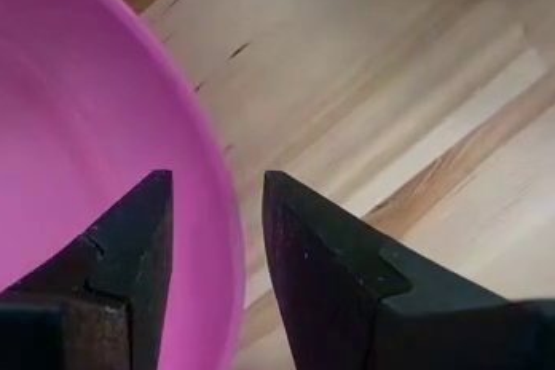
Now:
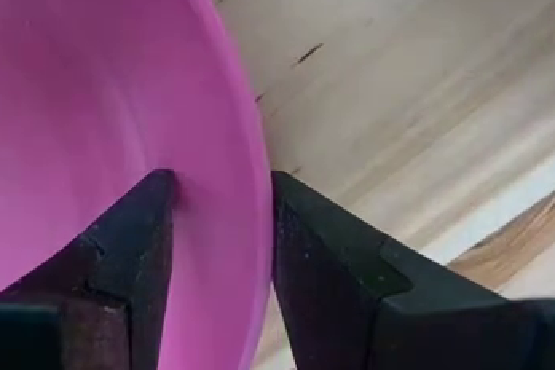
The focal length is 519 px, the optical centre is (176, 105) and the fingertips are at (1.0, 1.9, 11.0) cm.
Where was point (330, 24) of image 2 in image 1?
[254, 27]
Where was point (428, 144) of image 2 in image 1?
[332, 124]
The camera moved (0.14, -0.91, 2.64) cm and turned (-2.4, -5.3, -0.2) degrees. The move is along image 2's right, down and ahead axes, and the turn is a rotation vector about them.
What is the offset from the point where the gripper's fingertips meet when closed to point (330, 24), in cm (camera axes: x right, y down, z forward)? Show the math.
In image 1: (254, 27)
Lens distortion: small
Corrected for the turn = (254, 27) rotated by (2.4, 5.3, 0.2) degrees = (305, 3)
Shift in x = 305 - 330 = -25 px
Pixels from centre = 305 - 176 = 129 px
Depth = (focal length × move right - pixels from centre × move ahead) / shift = (519 × 0.14 - 129 × 2.64) / (-25) = (72.66 - 340.56) / (-25) = -267.9 / (-25) = 10.7 cm
Right of the camera = (x - centre x) × depth / focal length = (330 - 176) × 10.7 / 519 = 3.2 cm
Down from the camera = (y - centre y) × depth / focal length = (24 - 105) × 10.7 / 519 = -1.7 cm
From the fingertips = (right, down, depth) - fingertips = (3.2, -1.7, 10.7) - (1.0, 1.9, 11.0) = (2.2, -3.6, -0.3) cm
If I closed now, would that point be between the fingertips? no
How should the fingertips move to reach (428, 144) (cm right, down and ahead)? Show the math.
In image 1: (332, 124)
Lens distortion: small
Corrected for the turn = (332, 124) rotated by (2.4, 5.3, 0.2) degrees = (386, 103)
Shift in x = 386 - 428 = -42 px
Pixels from centre = 386 - 176 = 210 px
Depth = (focal length × move right - pixels from centre × move ahead) / shift = (519 × 0.14 - 210 × 2.64) / (-42) = (72.66 - 554.4) / (-42) = -481.74 / (-42) = 11.5 cm
Right of the camera = (x - centre x) × depth / focal length = (428 - 176) × 11.5 / 519 = 5.6 cm
Down from the camera = (y - centre y) × depth / focal length = (144 - 105) × 11.5 / 519 = 0.9 cm
From the fingertips = (right, down, depth) - fingertips = (5.6, 0.9, 11.5) - (1.0, 1.9, 11.0) = (4.6, -1.0, 0.5) cm
If I closed now, would that point be between the fingertips? maybe
